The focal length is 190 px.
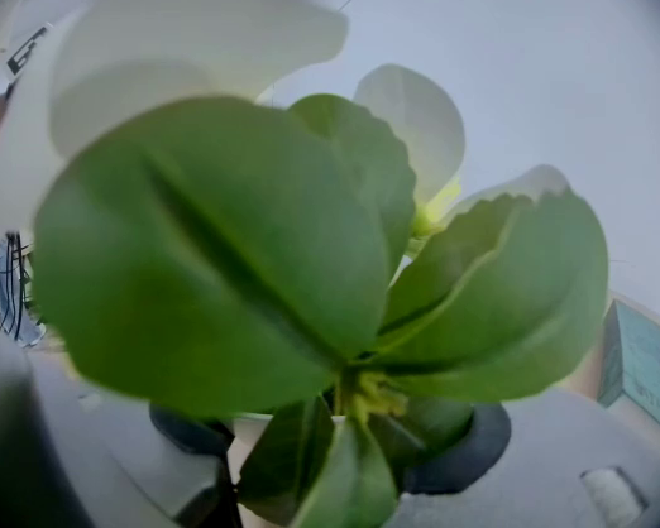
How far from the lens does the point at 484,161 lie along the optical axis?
1.494ft

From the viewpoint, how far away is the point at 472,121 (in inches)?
17.45

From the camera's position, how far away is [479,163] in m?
0.471

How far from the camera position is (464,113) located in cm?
45.1
